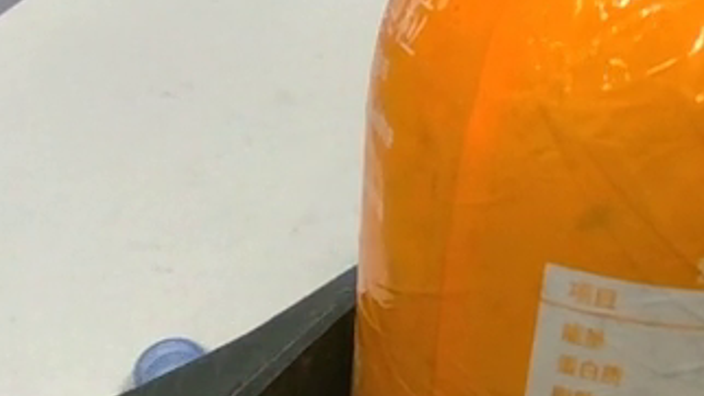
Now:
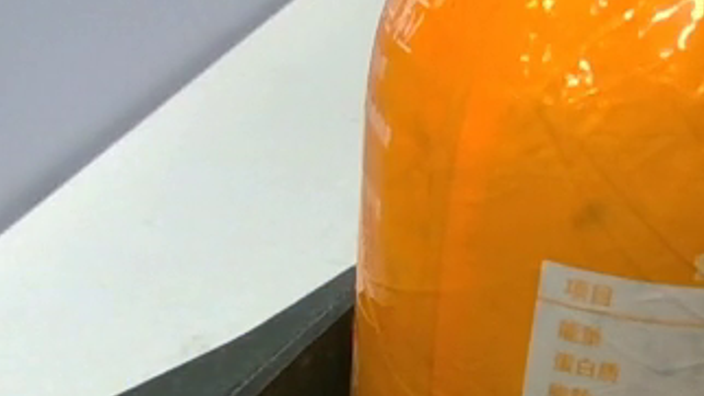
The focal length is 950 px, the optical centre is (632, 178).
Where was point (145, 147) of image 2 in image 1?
out of view
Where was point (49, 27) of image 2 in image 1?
out of view
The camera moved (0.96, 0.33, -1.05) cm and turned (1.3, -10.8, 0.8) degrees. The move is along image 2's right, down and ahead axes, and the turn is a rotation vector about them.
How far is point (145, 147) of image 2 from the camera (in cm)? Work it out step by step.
In image 1: out of view, so can't triangulate
Estimated depth ~ 78.2 cm
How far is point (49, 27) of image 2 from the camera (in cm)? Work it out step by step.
In image 1: out of view, so can't triangulate
Estimated depth ~ 70.4 cm
